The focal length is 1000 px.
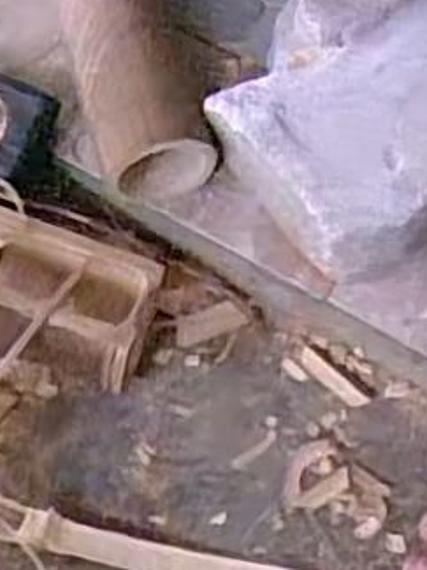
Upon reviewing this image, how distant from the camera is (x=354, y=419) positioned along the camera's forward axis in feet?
2.031

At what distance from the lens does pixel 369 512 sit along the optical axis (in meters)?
0.594

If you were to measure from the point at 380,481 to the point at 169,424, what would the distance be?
0.425 ft

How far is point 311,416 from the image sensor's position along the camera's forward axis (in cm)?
62.3

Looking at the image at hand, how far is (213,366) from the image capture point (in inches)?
25.25

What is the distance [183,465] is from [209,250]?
0.131m

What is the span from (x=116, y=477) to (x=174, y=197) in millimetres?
170

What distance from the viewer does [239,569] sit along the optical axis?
1.905 feet

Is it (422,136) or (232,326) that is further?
(232,326)

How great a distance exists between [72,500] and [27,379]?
79 mm

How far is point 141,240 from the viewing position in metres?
0.659

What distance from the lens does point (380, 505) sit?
0.596m

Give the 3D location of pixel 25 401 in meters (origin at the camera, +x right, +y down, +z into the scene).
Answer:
(-0.111, 0.068, 0.637)

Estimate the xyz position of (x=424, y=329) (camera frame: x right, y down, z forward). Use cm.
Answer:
(12.6, 2.7, 60.2)

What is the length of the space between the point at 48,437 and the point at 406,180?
0.855ft

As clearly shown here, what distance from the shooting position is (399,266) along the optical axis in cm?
61.2

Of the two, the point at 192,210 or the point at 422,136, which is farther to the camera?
the point at 192,210

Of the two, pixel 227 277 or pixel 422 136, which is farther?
pixel 227 277

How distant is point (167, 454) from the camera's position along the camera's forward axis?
2.032 ft

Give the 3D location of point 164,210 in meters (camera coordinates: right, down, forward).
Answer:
(-0.031, -0.048, 0.645)

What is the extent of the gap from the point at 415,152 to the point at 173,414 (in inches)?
8.47
